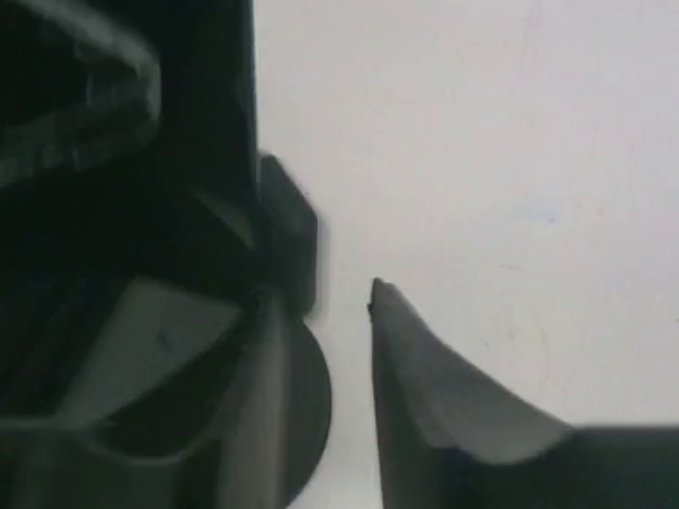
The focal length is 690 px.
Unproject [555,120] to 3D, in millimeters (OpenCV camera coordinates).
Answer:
(123, -77, 387)

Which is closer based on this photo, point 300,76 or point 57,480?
point 57,480

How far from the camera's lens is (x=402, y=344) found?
107 mm

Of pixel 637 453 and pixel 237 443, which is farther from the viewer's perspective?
pixel 237 443

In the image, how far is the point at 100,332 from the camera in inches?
5.90

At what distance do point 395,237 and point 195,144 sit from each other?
9.04 inches

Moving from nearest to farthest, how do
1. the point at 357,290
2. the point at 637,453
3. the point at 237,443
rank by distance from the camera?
the point at 637,453 < the point at 237,443 < the point at 357,290

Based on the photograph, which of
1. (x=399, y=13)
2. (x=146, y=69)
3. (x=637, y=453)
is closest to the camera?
(x=637, y=453)

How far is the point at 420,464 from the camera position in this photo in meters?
0.07

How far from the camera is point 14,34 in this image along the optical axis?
0.272ft

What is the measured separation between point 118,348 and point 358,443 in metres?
0.17

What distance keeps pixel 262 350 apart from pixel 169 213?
4.2 cm

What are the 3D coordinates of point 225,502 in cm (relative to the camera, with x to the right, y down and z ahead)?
(-1.2, 2.5, 7.1)

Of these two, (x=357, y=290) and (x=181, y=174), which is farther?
(x=357, y=290)

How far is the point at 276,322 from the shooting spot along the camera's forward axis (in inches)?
4.95

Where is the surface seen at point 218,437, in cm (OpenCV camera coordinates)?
(-1.3, 1.9, 7.3)

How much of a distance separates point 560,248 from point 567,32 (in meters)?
0.15

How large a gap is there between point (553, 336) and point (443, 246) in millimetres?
68

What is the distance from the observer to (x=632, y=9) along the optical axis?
0.43 metres

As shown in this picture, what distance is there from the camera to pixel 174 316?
0.16m

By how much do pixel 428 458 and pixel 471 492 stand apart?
0.063ft

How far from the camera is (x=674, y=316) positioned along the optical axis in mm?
335

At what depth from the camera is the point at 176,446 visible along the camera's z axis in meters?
0.07
